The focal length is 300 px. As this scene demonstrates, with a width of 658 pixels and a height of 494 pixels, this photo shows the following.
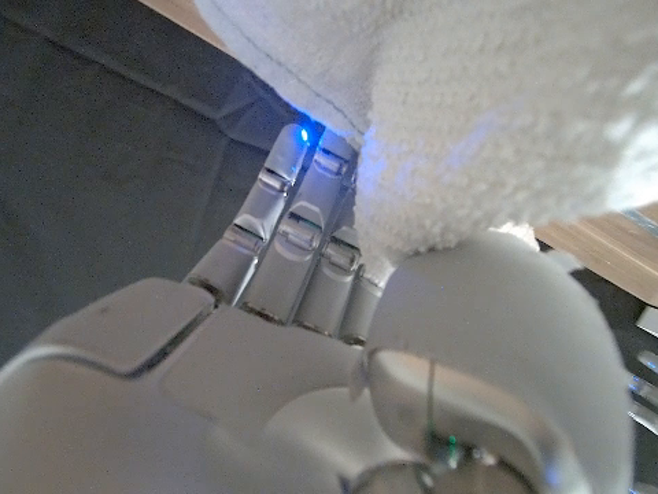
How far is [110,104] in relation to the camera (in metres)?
0.50

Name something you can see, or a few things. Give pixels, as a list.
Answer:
- cloth (546, 124)

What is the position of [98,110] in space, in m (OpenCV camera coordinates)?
(-0.370, -0.201, 0.497)

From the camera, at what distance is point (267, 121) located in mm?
507

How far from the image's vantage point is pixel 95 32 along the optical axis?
47.8cm

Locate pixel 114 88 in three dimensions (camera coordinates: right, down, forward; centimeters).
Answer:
(-34.0, -23.1, 49.3)

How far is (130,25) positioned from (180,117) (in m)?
0.14

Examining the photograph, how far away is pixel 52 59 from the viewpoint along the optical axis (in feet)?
1.58

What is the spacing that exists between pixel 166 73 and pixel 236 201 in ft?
0.68

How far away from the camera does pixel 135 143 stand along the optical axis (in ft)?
1.66

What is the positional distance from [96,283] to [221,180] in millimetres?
284

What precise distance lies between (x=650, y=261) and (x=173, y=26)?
0.72 metres

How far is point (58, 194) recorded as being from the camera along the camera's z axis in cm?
51.6

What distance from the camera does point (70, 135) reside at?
502 mm

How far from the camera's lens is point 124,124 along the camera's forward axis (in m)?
0.50
